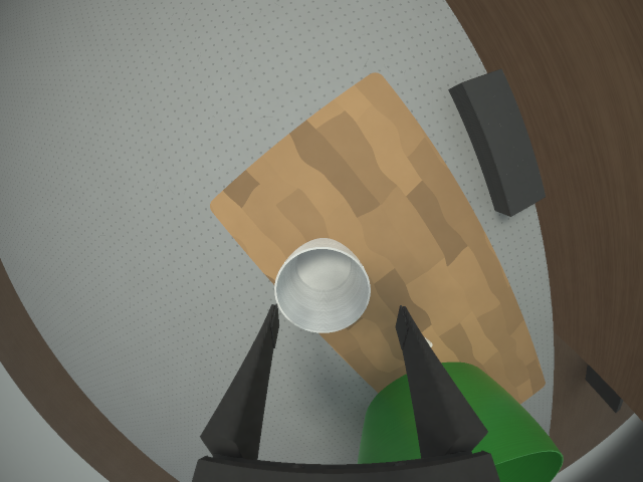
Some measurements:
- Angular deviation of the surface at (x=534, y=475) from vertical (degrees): 4 deg
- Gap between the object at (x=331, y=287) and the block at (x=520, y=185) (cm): 15.4 centimeters
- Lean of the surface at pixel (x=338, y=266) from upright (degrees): 90 deg
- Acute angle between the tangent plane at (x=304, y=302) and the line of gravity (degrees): 11 deg
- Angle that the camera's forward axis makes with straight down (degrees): 16 deg
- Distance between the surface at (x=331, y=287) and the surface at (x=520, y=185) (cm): 21.8 centimeters
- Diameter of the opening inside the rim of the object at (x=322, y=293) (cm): 7.3 centimeters
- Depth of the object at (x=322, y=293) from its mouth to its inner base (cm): 6.1 centimeters
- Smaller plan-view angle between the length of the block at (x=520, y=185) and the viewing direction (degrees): 31 deg
